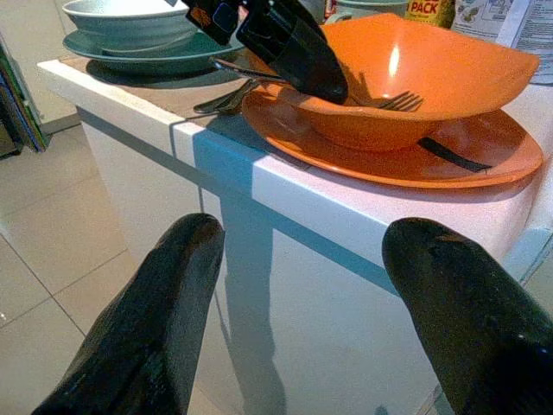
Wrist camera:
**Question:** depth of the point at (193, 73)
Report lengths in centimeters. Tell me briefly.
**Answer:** 40.1 cm.

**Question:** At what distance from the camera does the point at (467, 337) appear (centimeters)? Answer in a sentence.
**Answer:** The point at (467, 337) sits about 6.7 cm away.

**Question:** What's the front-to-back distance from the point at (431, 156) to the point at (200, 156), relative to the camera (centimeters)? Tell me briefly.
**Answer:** About 5.5 cm.

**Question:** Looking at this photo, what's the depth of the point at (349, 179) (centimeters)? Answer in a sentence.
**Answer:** I'd estimate 22.8 cm.

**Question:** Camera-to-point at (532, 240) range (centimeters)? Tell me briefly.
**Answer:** Close to 15.3 cm.

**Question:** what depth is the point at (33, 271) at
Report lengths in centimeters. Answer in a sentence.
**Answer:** The point at (33, 271) sits about 109.2 cm away.

